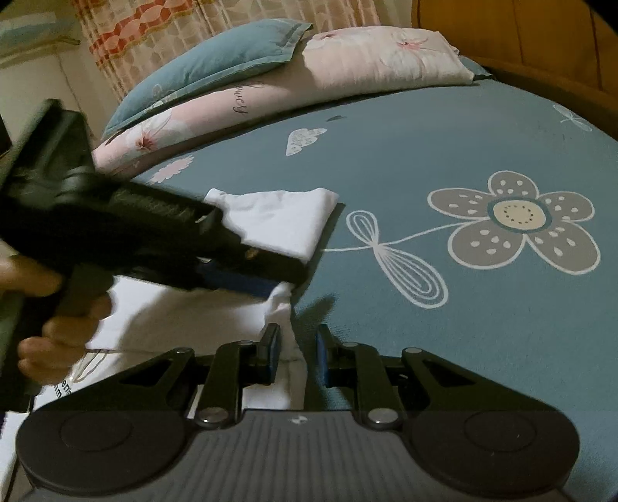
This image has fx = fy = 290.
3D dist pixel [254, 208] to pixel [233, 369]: 9.6 inches
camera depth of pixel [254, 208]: 11.9 inches
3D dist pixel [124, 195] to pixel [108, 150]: 37.3 inches
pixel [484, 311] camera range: 5.4 inches
